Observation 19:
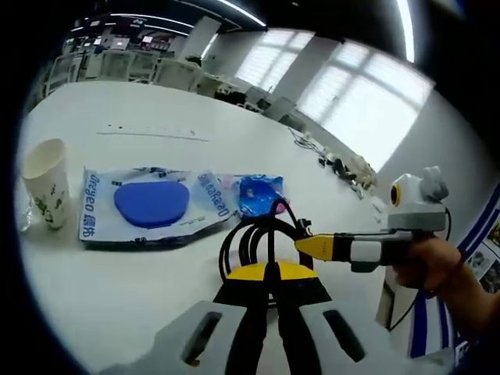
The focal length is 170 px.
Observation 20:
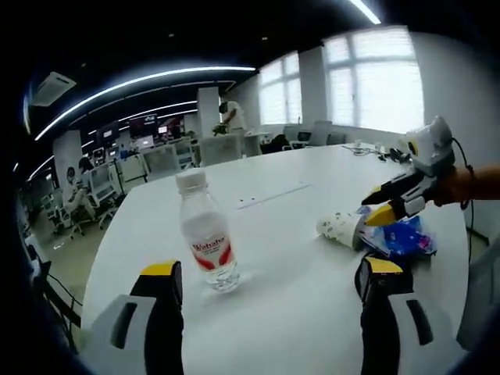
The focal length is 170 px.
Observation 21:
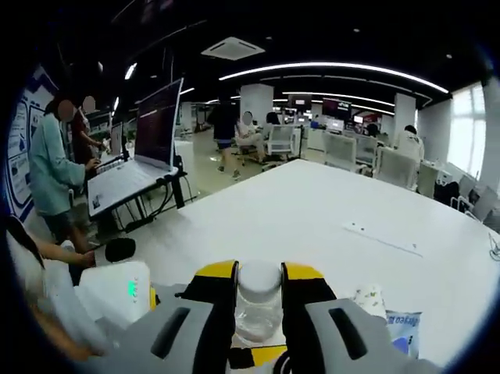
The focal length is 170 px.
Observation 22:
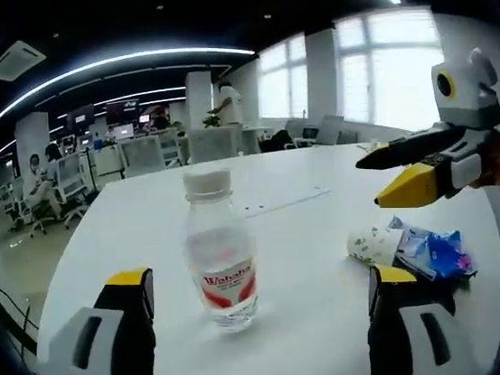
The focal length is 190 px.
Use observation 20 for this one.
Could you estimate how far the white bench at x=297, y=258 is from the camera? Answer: It's roughly 26.9 centimeters from the lens.
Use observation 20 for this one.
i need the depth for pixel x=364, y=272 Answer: Roughly 8.4 centimeters from the viewpoint.
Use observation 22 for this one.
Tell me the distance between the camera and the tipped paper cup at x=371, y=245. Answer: 21.7 centimeters, roughly.
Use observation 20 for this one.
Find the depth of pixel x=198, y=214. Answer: 15.6 centimeters, roughly.
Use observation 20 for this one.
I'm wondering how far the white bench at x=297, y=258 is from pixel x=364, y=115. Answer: Roughly 262.2 centimeters in a straight line.
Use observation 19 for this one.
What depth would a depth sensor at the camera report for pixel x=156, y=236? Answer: About 14.4 centimeters from the camera.
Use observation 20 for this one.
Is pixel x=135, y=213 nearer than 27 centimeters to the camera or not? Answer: no
